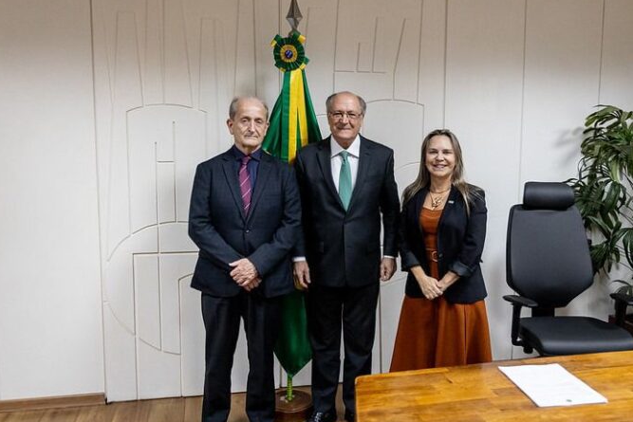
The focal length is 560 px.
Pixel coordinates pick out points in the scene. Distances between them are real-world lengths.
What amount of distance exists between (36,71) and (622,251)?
3.66 m

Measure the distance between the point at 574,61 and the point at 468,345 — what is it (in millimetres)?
1980

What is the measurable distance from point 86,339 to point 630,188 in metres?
3.47

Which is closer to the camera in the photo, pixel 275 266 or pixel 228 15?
pixel 275 266

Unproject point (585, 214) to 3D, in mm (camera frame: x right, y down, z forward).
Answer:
(1604, 23, 3391)

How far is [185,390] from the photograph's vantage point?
127 inches

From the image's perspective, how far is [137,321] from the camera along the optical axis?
314cm

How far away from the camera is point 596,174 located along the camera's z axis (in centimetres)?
349

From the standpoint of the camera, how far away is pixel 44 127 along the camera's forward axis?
296cm

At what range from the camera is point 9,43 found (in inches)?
114

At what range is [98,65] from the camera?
298 centimetres

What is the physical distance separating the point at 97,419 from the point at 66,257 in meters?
0.88

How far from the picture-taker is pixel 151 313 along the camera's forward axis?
315cm

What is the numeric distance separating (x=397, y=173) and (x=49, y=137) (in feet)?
6.38

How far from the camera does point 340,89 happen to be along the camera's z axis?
127 inches

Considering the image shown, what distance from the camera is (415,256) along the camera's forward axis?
278 centimetres

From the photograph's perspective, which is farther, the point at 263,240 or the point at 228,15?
the point at 228,15

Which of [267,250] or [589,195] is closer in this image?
[267,250]

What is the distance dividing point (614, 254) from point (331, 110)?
6.63ft

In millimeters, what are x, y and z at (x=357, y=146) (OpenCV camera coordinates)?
(197, -313, 2739)

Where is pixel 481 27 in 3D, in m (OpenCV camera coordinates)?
(0.98, -1.10, 3.38)
